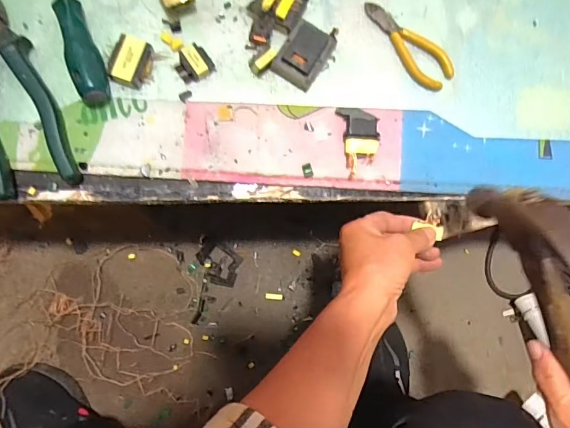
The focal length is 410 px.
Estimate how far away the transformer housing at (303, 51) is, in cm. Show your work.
Opposite edges: (335, 28), (297, 87)
Actual span parallel to the image plane ≈ 6.6 cm
Apparent span = √((335 − 297)² + (87 − 28)²) = 70 px
Distance = focal length × actual span ÷ apparent span = 410 × 6.6 ÷ 70 = 38.7 cm
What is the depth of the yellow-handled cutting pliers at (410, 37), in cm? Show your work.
Opposite edges: (364, 5), (442, 83)
Actual span parallel to the image plane ≈ 10.8 cm
Apparent span = √((442 − 364)² + (83 − 5)²) = 110 px
Distance = focal length × actual span ÷ apparent span = 410 × 10.8 ÷ 110 = 40.3 cm
